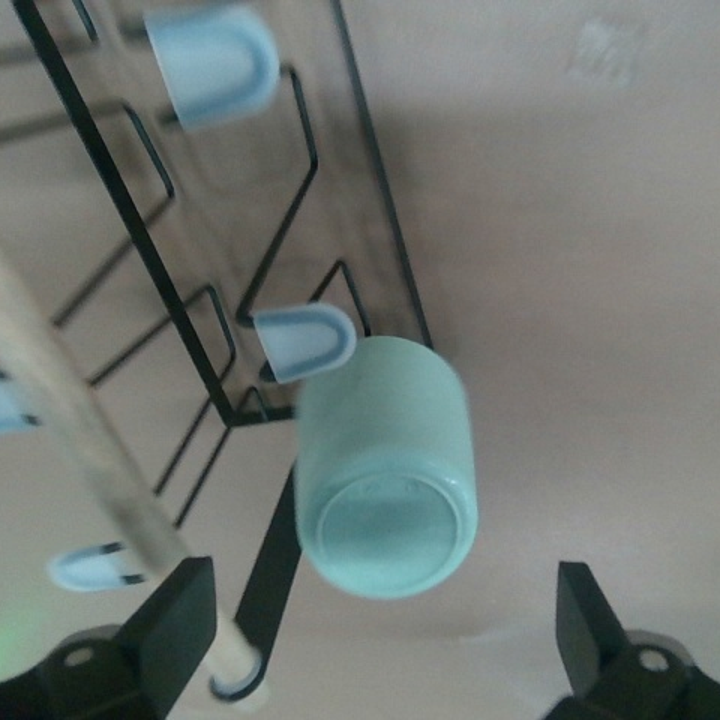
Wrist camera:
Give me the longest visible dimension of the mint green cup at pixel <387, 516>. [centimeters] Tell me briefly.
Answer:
around 11.2 centimetres
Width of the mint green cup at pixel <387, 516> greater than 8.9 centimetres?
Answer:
no
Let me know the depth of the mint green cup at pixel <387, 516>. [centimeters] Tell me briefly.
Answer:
Looks like 20.7 centimetres.
